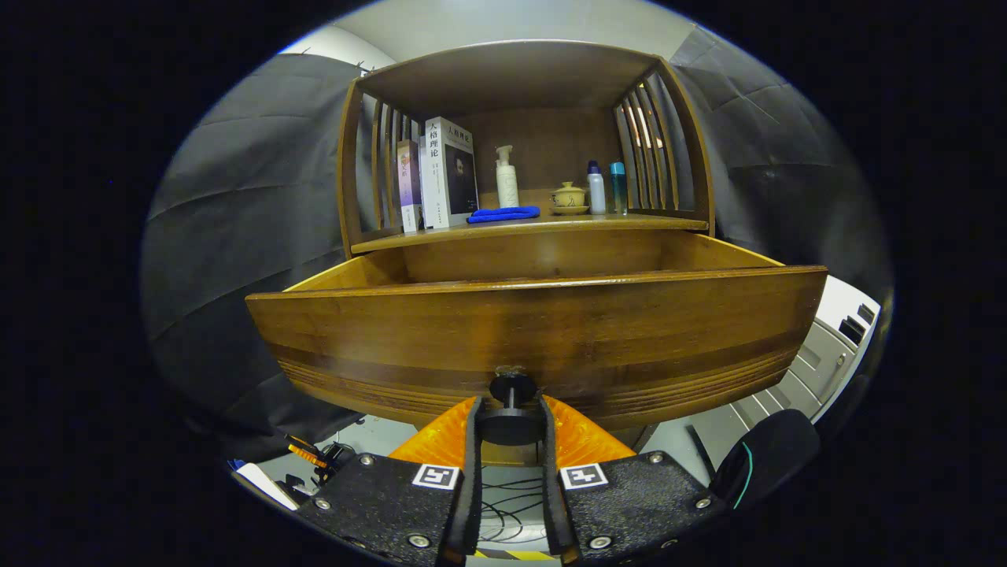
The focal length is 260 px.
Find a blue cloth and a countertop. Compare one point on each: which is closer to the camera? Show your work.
Blue cloth: pixel (503, 214), depth ≈ 49.1 cm
Countertop: pixel (621, 223), depth ≈ 28.9 cm
Depths: 28.9 < 49.1
Closer: countertop
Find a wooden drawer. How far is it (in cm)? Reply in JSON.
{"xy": [535, 339], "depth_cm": 14.2}
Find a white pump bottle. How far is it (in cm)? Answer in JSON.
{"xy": [507, 179], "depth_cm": 50.5}
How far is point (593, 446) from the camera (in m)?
0.08
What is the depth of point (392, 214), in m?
0.46
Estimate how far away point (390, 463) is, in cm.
6.5
